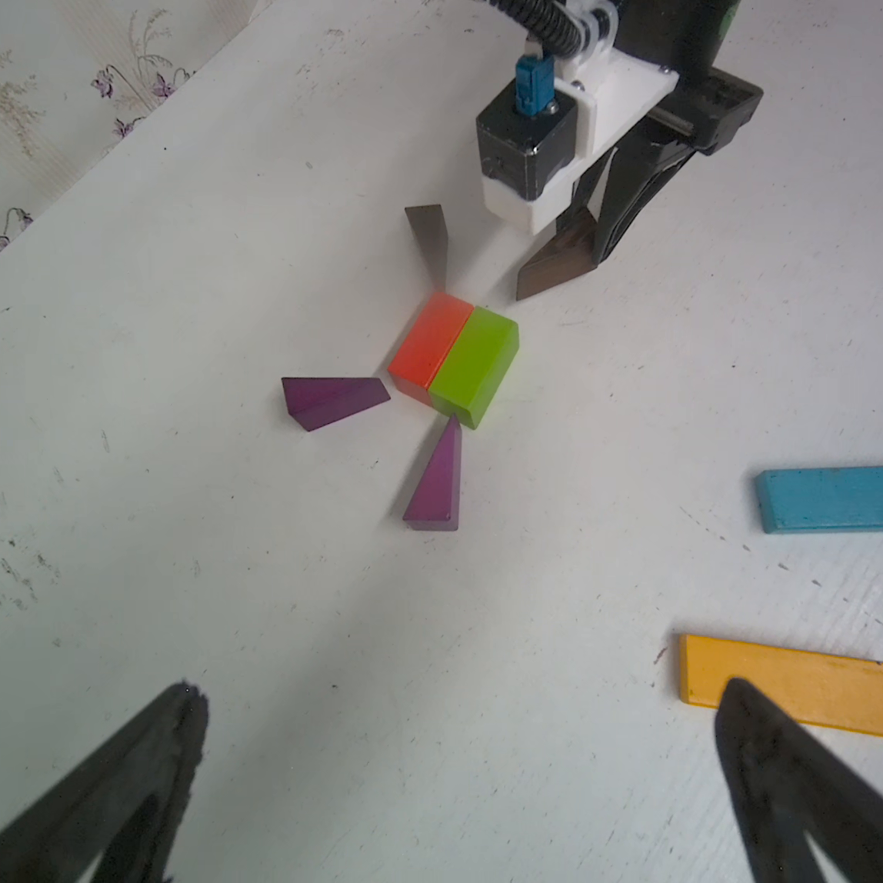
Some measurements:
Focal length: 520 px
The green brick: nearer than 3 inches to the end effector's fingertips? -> Nope
